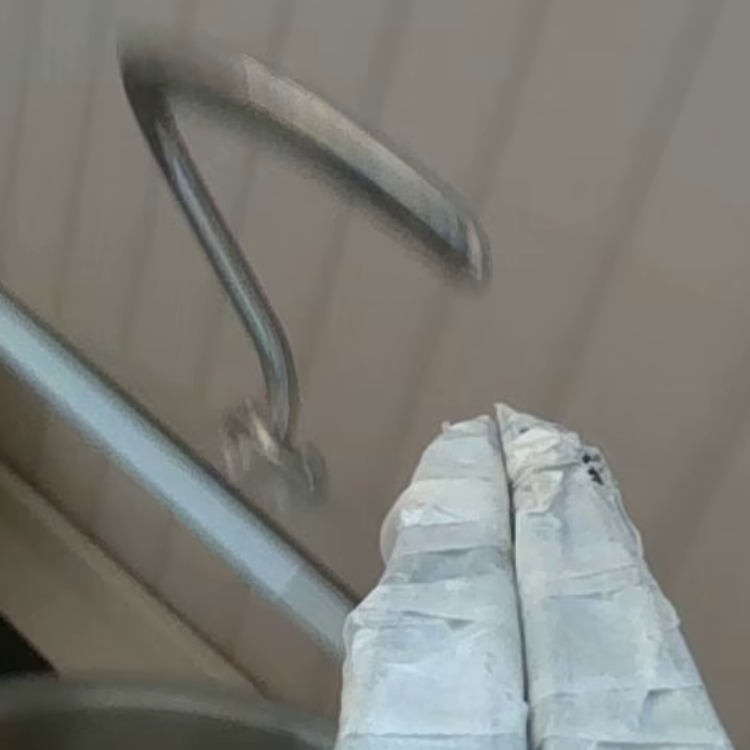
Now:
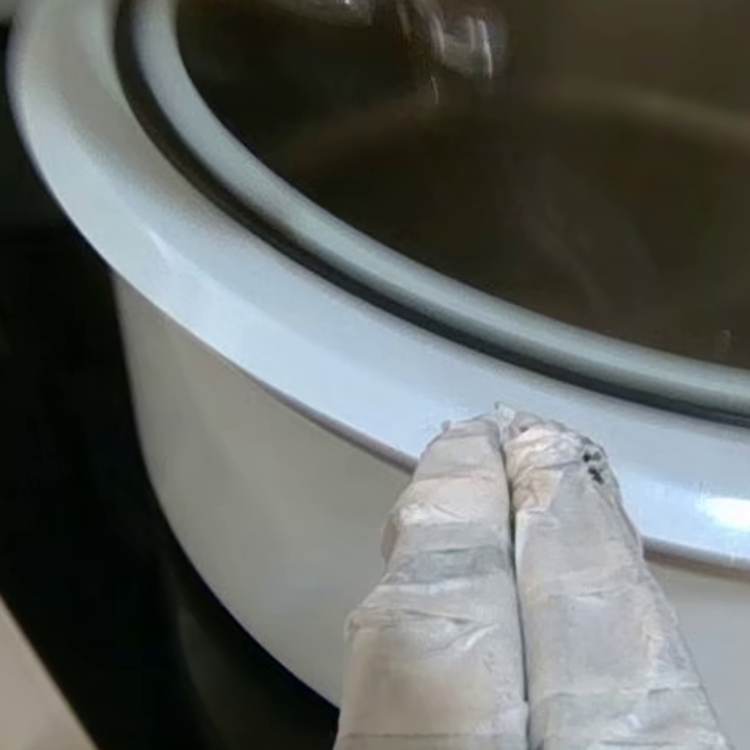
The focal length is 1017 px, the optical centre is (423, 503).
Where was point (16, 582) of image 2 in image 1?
out of view
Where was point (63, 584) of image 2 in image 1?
out of view
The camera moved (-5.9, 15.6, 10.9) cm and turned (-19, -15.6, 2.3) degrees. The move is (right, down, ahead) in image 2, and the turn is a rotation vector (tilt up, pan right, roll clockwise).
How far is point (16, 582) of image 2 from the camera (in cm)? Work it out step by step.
Match in image 1: out of view, so can't triangulate
Depth ≈ 27.5 cm
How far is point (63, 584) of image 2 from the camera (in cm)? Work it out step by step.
Match in image 1: out of view, so can't triangulate
Depth ≈ 27.6 cm
